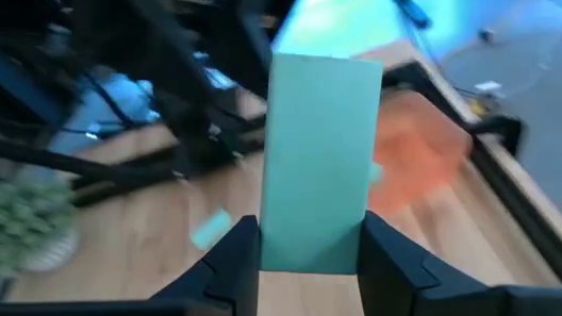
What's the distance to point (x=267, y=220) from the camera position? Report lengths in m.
approx. 0.089 m
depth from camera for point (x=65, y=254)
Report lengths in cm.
approx. 53.2 cm
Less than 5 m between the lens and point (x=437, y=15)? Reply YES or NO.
YES
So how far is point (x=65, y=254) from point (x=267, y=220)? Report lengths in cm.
approx. 57.7 cm
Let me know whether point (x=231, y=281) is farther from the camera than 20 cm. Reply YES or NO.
NO
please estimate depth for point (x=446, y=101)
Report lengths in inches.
approx. 20.4 in
